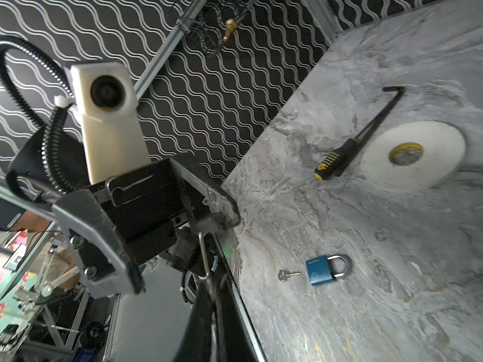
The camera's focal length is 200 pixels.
Q1. Which has the lower depth value, the blue padlock or the small silver key?
A1. The blue padlock

Q2. longest dimension the blue padlock
A2. 6.3 centimeters

Q3. whats closer to the camera the white disc or the black-and-yellow screwdriver
A3. The white disc

